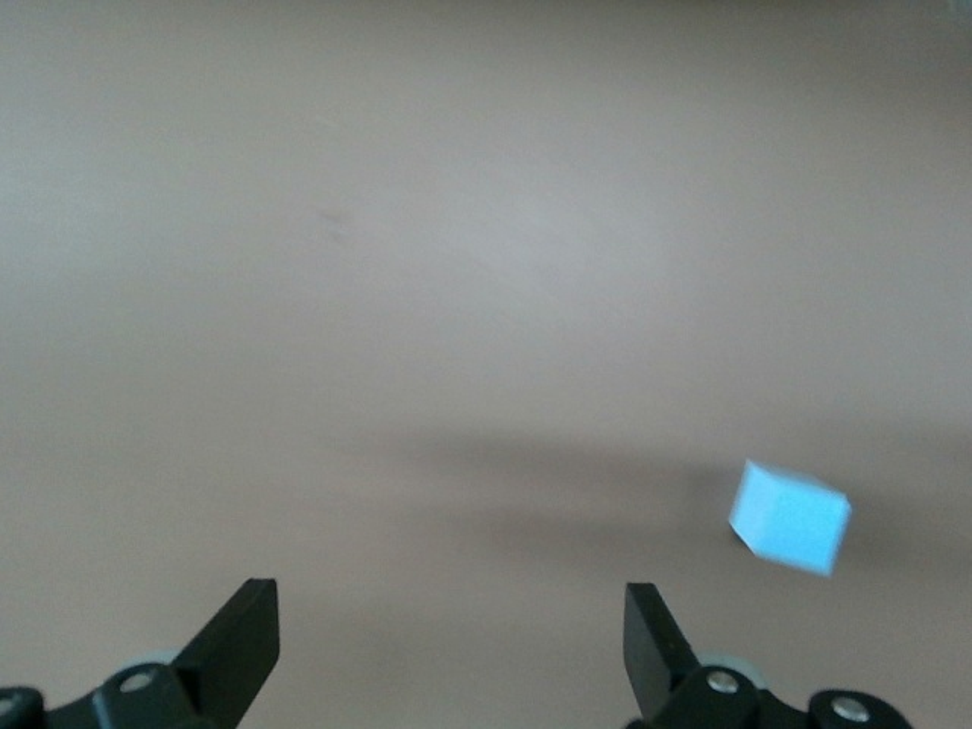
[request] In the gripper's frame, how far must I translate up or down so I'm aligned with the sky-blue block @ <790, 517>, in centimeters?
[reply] down 7.7 centimeters
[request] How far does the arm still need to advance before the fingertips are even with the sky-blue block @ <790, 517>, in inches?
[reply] approximately 11.3 inches
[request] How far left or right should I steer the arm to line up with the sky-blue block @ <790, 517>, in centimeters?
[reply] right 24.3 centimeters
